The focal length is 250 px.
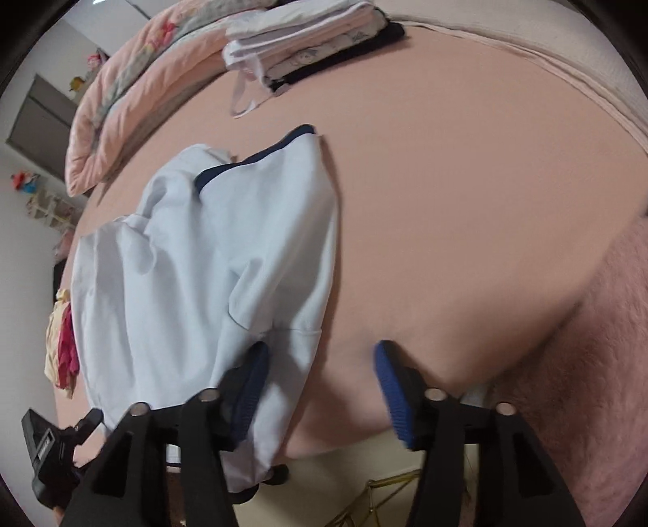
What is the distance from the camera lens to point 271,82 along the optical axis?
0.244m

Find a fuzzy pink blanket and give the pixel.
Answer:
(587,365)

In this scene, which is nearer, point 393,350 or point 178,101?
point 393,350

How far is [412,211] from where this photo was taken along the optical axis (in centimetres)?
13.0

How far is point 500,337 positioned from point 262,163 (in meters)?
0.171

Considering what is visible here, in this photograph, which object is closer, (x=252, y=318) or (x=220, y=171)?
(x=252, y=318)

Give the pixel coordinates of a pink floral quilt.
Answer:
[133, 93]

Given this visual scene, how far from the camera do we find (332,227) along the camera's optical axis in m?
0.142

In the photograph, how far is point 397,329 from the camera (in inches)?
4.49

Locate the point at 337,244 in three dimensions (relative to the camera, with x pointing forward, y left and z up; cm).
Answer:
(14.3, -0.8, 2.0)

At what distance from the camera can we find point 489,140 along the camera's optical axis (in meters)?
0.122

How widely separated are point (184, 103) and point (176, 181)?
2.079ft

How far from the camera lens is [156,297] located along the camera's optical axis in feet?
0.450

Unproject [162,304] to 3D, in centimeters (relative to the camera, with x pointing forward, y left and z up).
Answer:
(13.6, 10.5, -1.7)

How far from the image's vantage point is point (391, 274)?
0.407ft

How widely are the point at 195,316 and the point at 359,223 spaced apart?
11.2 cm

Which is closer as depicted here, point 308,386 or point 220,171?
point 308,386

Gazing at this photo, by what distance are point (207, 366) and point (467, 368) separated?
0.133 metres

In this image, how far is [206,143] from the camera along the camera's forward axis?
28.1cm
